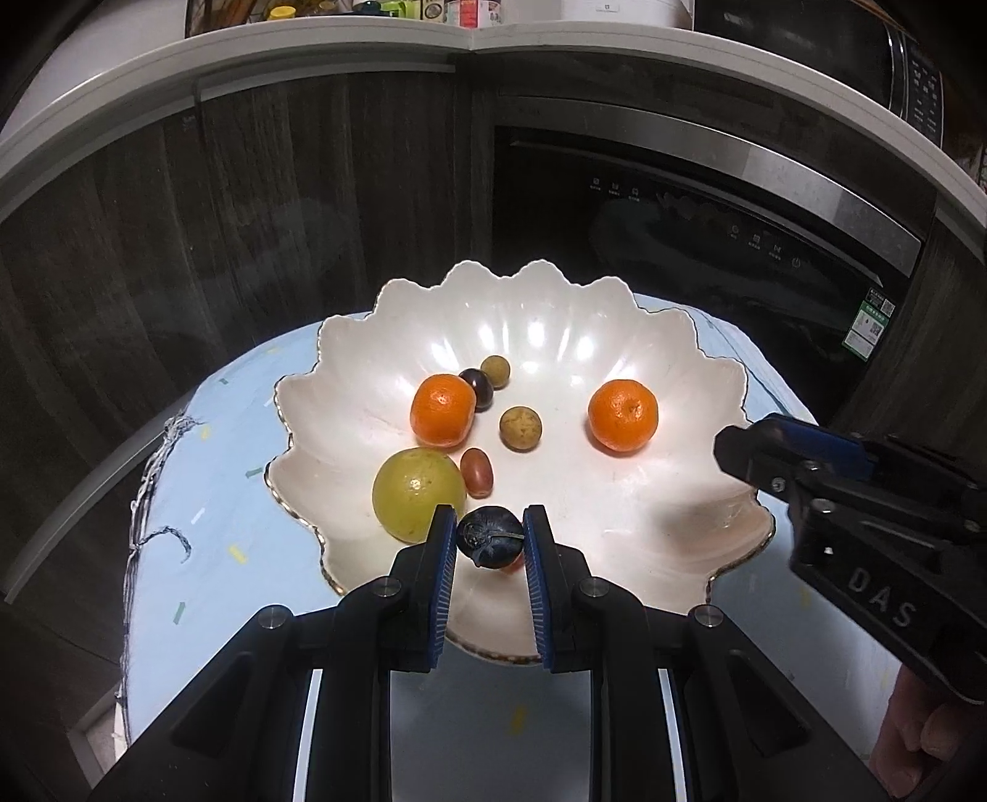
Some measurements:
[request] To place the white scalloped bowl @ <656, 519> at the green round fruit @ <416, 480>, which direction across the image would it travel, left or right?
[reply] left
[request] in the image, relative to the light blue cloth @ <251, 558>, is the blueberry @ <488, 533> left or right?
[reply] right
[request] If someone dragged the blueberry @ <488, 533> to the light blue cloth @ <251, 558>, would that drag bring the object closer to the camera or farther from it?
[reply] farther
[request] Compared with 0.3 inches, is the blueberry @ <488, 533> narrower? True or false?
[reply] false
